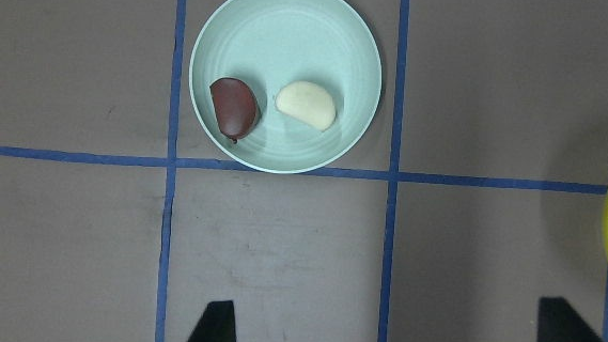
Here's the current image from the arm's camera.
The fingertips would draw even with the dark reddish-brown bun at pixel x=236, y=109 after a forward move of 0.349 m.
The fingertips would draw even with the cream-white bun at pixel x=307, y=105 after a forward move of 0.346 m.
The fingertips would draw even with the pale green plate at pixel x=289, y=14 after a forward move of 0.395 m.
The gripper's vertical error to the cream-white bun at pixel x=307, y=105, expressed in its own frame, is 0.049 m up.
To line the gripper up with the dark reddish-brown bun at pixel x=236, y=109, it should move 0.123 m left and 0.045 m up.
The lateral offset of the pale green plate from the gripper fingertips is 0.073 m left.
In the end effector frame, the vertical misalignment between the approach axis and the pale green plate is 0.146 m up.
